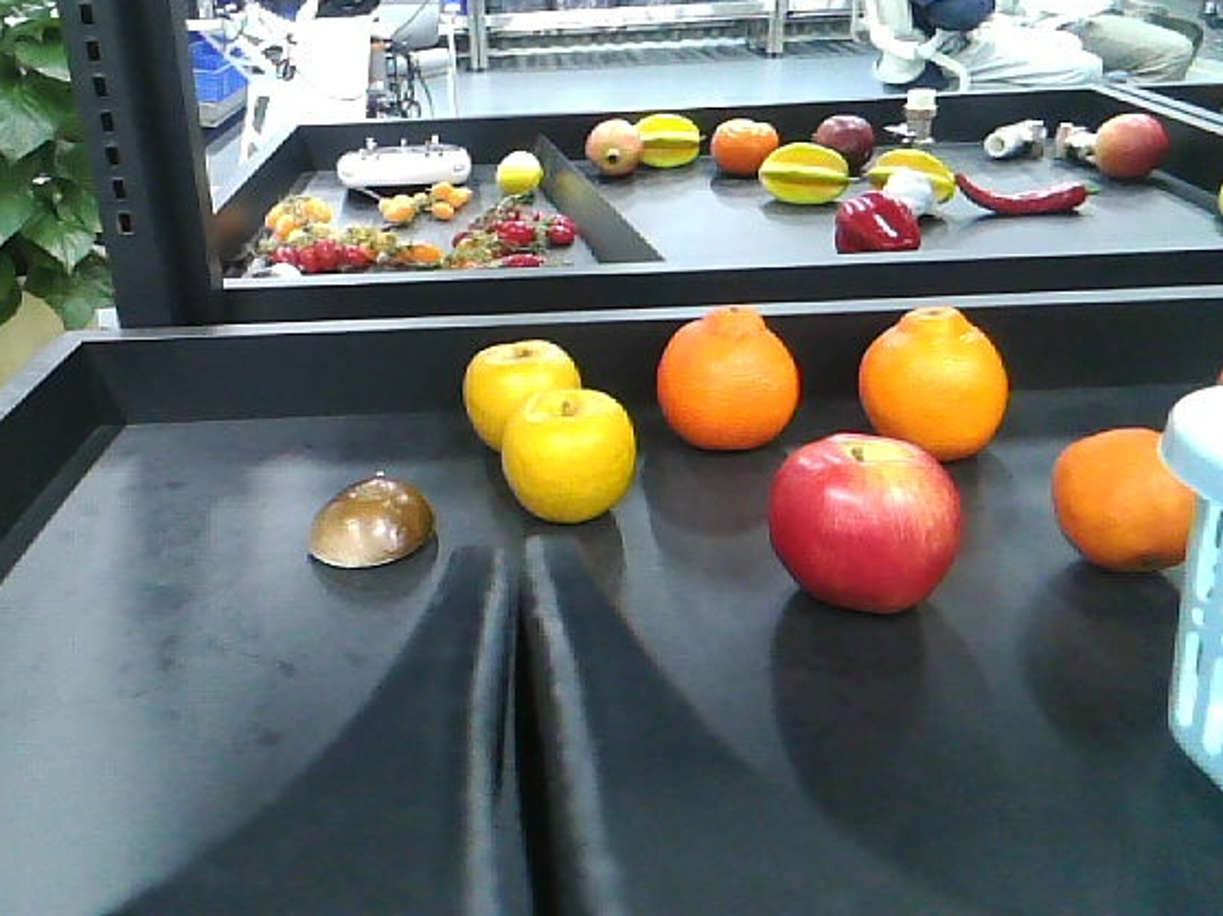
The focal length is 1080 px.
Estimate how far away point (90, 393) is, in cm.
80.5
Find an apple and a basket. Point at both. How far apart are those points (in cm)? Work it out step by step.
Apple: pixel (862, 505), depth ≈ 54.5 cm
Basket: pixel (1204, 424), depth ≈ 42.6 cm
Gap in the image plane ≈ 10.7 cm
Depth gap = 54.5 − 42.6 = 11.9 cm
Straight-line distance = √(gap in the image plane² + depth gap²) = √(10.7² + 11.9²) = 16.0 cm
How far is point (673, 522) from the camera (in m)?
0.669
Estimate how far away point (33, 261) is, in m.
2.191
